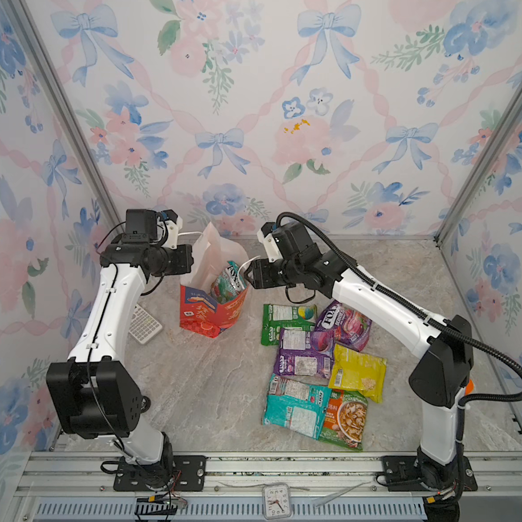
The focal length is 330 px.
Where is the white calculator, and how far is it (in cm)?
(144, 326), 98.0 cm
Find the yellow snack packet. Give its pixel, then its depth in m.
(350, 366), 0.882 m
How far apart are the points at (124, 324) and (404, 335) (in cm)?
43.6
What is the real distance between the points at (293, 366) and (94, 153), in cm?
85.9
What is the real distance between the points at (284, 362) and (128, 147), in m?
0.782
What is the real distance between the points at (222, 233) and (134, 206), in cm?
32.1
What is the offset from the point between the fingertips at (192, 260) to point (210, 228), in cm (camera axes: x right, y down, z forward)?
3.9, -8.8, 5.2
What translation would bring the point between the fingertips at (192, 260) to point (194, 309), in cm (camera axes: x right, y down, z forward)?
-0.3, 12.9, 4.0
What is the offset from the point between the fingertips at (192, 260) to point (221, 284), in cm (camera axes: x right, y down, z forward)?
6.0, 6.6, 11.6
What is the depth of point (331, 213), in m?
1.196
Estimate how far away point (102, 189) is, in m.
1.072
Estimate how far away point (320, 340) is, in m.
0.927
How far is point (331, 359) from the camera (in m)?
0.913
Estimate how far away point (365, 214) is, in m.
1.199
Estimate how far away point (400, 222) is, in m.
1.227
